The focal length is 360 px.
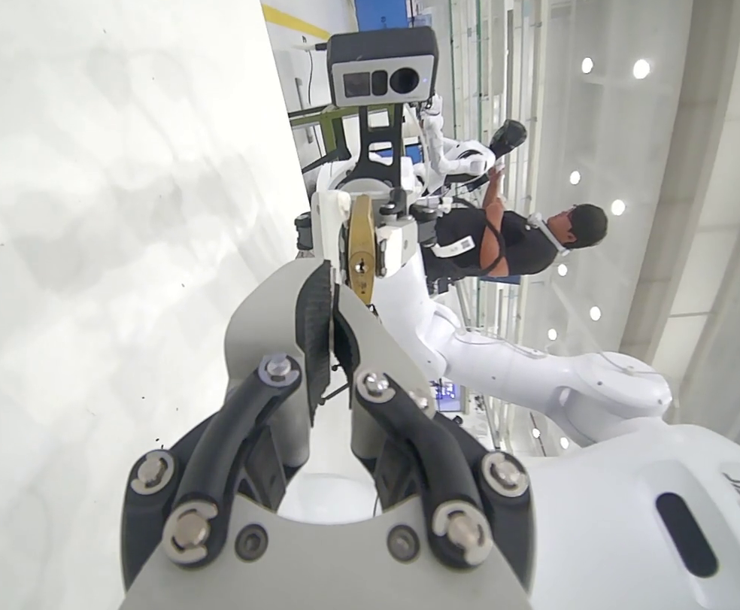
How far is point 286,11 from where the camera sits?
8.623ft

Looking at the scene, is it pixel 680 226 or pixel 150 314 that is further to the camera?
pixel 680 226

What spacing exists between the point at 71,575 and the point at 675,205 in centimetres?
498.8

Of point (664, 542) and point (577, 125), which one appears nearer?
point (664, 542)

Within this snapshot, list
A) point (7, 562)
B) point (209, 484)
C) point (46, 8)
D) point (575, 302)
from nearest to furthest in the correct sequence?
point (209, 484) < point (7, 562) < point (46, 8) < point (575, 302)

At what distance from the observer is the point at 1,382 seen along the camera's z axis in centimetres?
15.3

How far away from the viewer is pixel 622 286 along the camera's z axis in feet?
15.270

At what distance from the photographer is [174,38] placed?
0.981 ft

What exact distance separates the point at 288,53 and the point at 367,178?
10.170 feet

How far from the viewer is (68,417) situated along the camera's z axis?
7.44 inches

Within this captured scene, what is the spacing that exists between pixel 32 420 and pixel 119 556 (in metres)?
0.115

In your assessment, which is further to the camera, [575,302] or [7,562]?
[575,302]

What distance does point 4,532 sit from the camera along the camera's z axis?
14.8cm

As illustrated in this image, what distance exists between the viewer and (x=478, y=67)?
5.221 meters

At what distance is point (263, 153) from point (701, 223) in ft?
13.981

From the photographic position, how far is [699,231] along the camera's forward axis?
10.954 ft

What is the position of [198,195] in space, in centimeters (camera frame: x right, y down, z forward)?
(-16.6, -10.6, 33.2)

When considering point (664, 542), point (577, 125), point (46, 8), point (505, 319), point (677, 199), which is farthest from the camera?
point (505, 319)

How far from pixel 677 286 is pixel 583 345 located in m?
1.888

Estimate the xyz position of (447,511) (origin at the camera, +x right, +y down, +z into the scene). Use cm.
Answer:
(1.3, 3.5, 6.3)

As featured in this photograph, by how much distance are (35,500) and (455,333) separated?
0.541 m

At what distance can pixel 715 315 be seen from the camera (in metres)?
3.460

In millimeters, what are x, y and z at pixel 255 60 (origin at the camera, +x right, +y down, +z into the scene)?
(-160, -345, 473)
